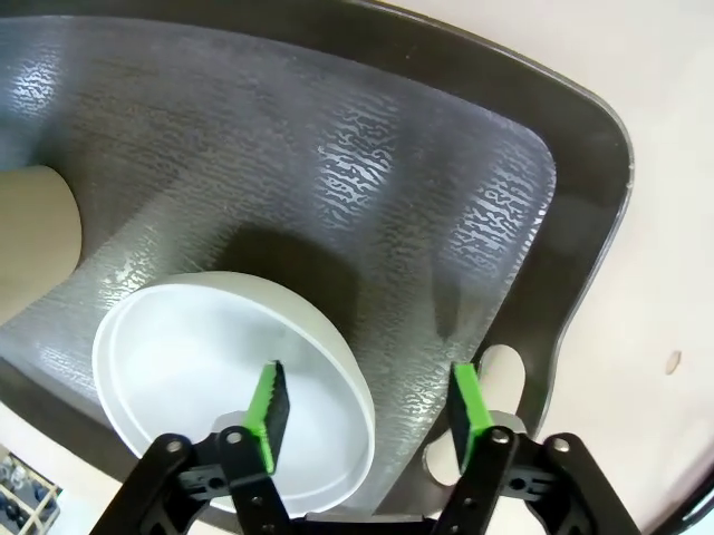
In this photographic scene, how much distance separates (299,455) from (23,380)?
0.241 meters

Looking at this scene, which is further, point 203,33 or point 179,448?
point 203,33

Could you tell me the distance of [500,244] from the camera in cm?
15.7

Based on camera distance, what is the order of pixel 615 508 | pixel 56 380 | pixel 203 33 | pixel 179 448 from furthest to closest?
pixel 56 380, pixel 203 33, pixel 179 448, pixel 615 508

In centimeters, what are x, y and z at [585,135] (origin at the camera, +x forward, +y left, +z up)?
(12.2, -7.9, 5.0)

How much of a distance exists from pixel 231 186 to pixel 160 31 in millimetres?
78

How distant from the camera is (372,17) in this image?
111 mm

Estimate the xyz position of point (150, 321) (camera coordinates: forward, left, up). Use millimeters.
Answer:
(142, 83, -18)

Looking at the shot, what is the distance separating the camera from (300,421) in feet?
0.521

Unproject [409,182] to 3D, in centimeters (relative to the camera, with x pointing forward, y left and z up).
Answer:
(15.2, -1.8, 3.6)

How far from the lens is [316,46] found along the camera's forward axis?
13.4 centimetres

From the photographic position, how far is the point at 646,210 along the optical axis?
0.146 m

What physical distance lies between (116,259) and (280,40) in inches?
5.10

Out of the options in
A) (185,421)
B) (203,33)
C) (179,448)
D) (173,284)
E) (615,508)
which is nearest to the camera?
(615,508)

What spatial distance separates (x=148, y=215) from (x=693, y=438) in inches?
13.76

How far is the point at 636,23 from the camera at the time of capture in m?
0.116

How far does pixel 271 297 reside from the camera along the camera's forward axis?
0.121 meters

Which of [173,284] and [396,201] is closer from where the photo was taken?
[173,284]

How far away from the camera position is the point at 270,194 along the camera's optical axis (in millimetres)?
158

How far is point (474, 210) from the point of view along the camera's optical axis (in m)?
0.153

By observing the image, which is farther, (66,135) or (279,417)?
(66,135)

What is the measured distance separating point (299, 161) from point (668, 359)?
0.211m

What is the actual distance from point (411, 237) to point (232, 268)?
78 millimetres
